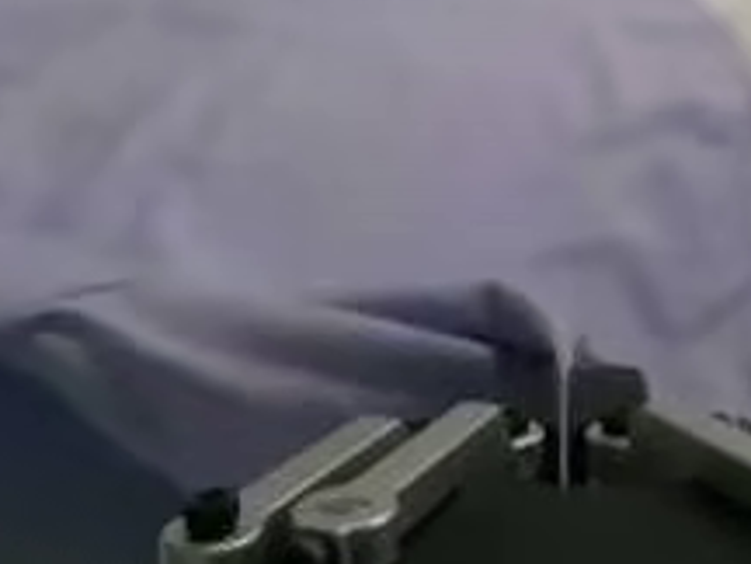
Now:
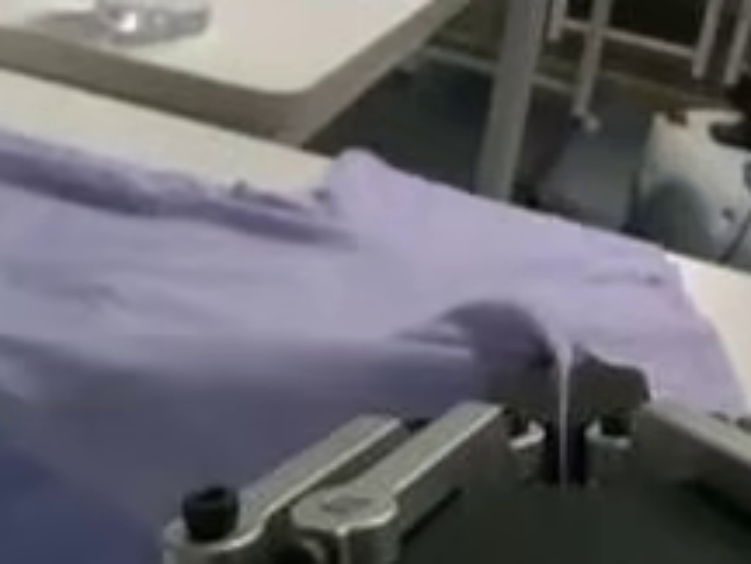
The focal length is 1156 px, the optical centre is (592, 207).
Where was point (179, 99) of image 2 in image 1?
out of view
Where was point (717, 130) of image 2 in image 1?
out of view
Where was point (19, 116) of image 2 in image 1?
out of view
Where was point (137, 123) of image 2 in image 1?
out of view
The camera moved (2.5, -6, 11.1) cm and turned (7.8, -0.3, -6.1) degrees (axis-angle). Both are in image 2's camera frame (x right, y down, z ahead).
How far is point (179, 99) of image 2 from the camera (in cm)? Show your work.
Same point in image 1: out of view, so can't triangulate
Depth ≈ 66.2 cm
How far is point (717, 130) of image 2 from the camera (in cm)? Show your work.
Same point in image 1: out of view, so can't triangulate
Depth ≈ 245.8 cm
